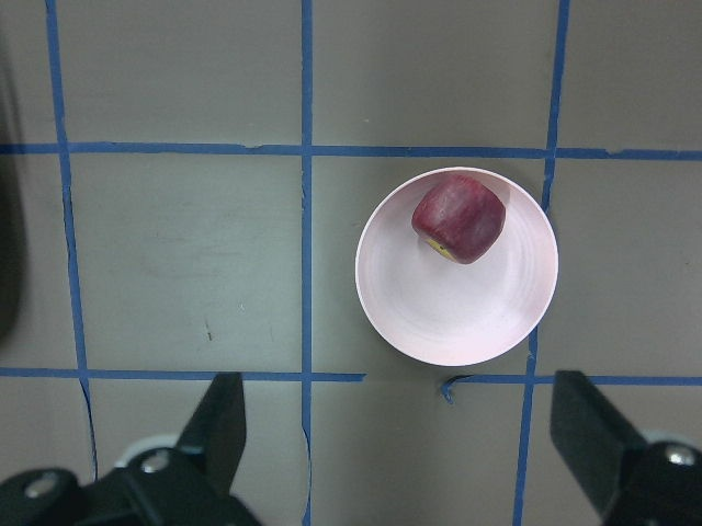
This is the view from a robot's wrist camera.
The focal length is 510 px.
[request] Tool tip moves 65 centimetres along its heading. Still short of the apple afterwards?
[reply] no
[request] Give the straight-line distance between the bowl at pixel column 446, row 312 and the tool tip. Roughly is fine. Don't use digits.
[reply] thirty-seven centimetres
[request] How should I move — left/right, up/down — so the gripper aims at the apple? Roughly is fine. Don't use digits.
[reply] seven centimetres to the right and two centimetres up
